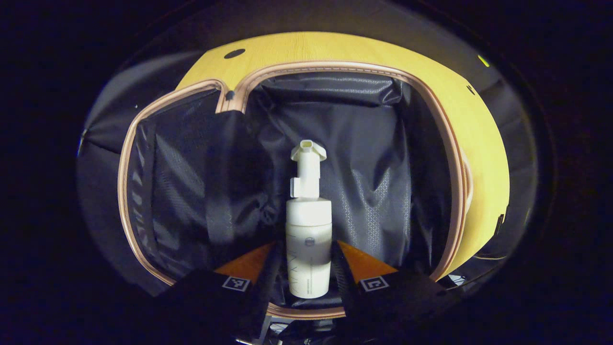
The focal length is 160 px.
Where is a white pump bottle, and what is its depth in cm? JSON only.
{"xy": [309, 209], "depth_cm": 11.1}
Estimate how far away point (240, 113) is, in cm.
14.5
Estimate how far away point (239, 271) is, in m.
0.073
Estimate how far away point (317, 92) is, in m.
0.167
